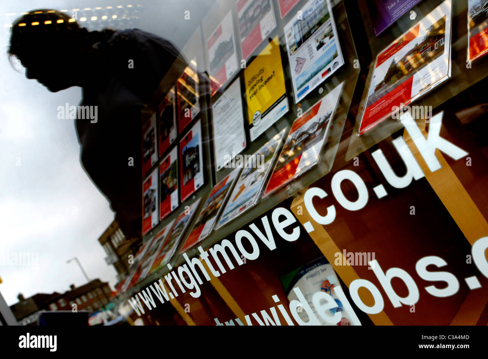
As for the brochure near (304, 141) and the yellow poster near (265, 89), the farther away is the yellow poster.
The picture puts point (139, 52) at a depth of 5 feet.
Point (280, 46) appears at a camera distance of 4 feet.
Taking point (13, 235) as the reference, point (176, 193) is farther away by 1 foot.
